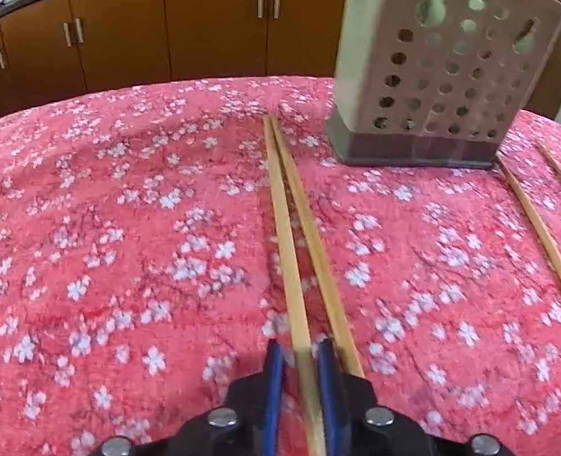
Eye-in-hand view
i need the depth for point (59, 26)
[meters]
0.982 m
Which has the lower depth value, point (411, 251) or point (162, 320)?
point (162, 320)
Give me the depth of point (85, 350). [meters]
0.120 m
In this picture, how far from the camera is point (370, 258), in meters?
0.157 m
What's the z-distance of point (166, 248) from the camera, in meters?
0.157 m
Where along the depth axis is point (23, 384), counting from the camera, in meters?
0.105 m
